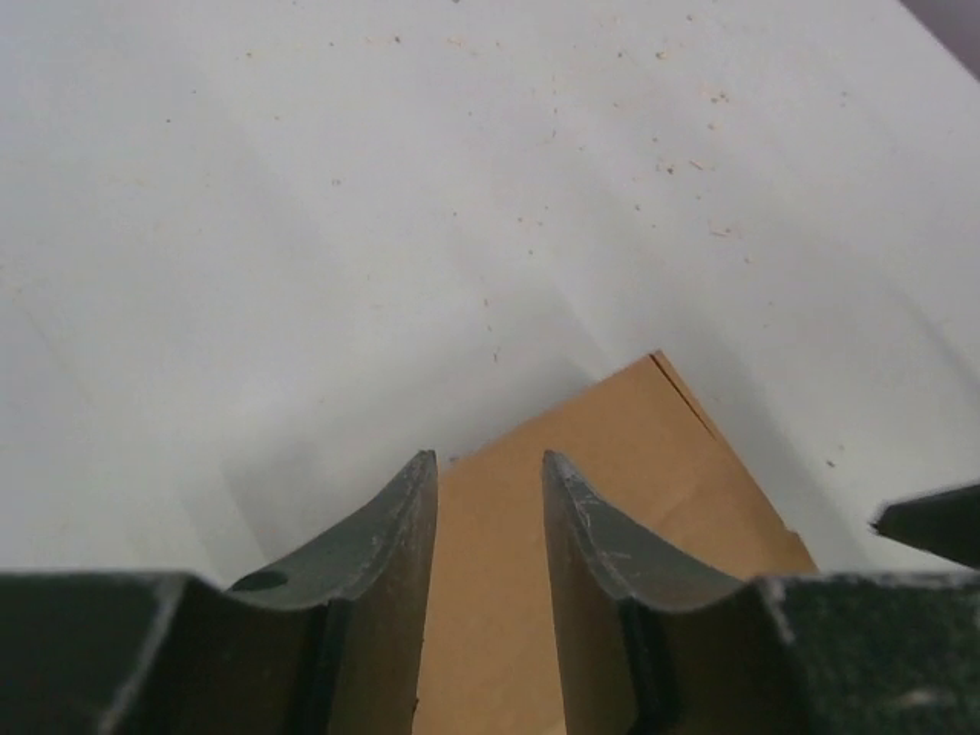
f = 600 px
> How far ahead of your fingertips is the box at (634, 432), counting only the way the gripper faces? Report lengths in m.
It's 0.057 metres.
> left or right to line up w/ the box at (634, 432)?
Hmm, right.
